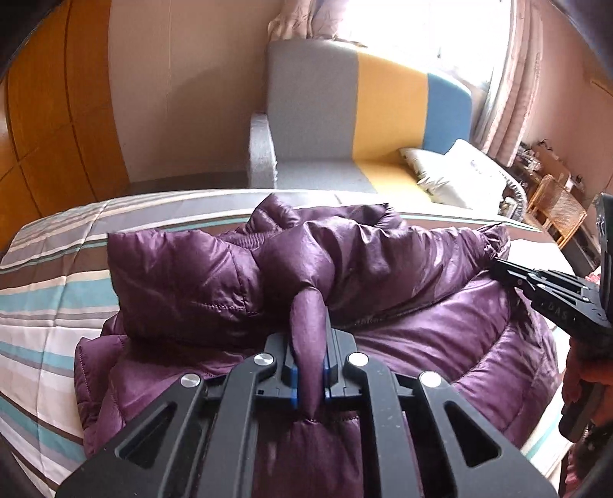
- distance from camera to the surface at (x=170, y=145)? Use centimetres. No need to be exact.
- Around 107cm.
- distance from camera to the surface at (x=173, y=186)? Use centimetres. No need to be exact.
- Around 117cm.
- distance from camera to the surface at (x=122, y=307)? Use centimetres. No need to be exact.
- Around 11cm.
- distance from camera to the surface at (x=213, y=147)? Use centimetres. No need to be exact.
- Around 114cm.
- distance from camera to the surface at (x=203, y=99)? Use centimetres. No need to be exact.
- Around 93cm.
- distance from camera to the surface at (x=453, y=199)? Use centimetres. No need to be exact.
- Around 64cm.
